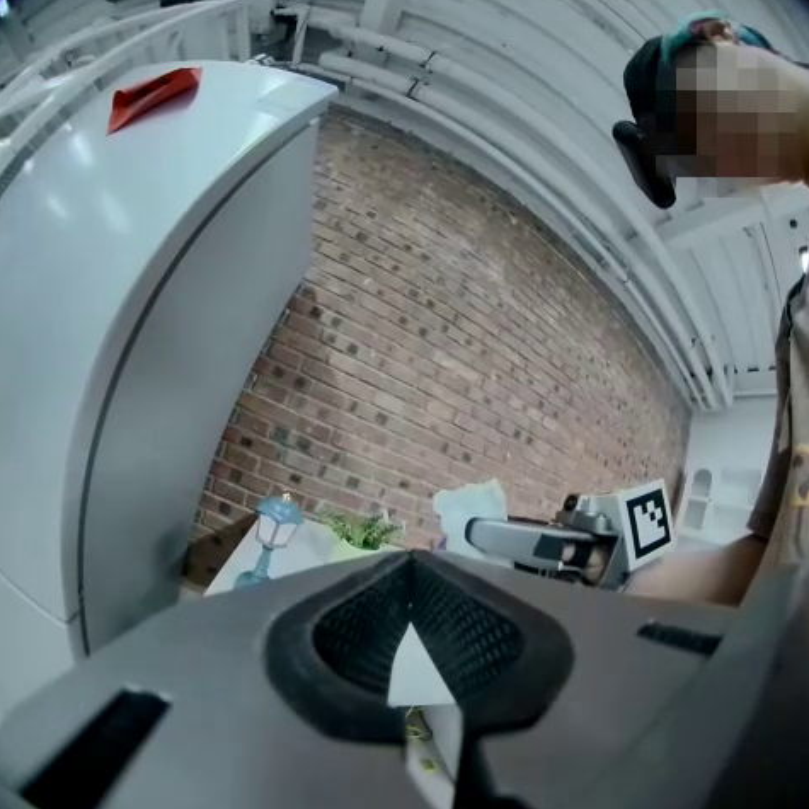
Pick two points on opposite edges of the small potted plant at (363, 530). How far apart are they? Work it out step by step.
Real size ~ 15.0 cm
Edges: (335, 536), (397, 523)
Size in pixels = sqrt((397 - 335)**2 + (536 - 523)**2) = 63 px
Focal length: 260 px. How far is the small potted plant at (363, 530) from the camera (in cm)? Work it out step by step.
Distance = focal length * real size / size in pixels = 260 * 15.0 / 63 = 61.9 cm
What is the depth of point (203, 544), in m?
0.667
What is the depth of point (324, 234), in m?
0.754
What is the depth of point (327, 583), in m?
0.072
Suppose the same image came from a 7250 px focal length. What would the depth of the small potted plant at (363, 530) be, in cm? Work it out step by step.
Distance = focal length * real size / size in pixels = 7250 * 15.0 / 63 = 1726.2 cm
